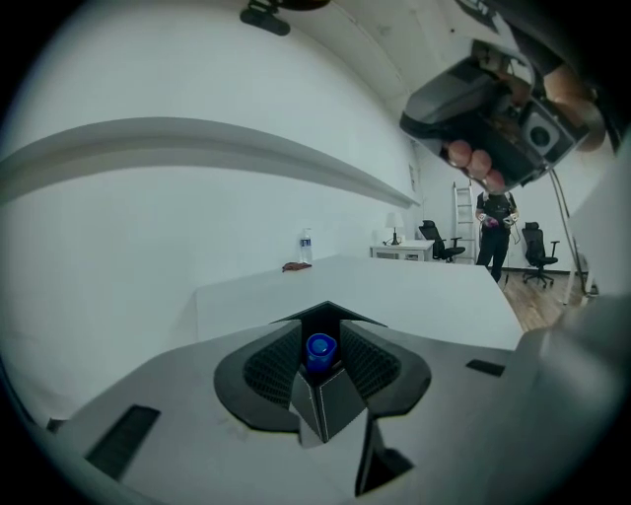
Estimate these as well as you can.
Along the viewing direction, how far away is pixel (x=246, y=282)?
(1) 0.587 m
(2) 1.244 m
1
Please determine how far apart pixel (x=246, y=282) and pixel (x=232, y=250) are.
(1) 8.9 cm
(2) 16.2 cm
2
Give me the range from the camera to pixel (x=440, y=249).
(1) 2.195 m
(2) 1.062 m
1
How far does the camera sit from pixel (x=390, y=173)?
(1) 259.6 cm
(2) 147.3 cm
2
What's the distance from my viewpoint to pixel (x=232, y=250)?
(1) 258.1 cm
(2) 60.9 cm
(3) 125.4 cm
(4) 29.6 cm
2
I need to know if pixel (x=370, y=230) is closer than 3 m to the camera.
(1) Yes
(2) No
1
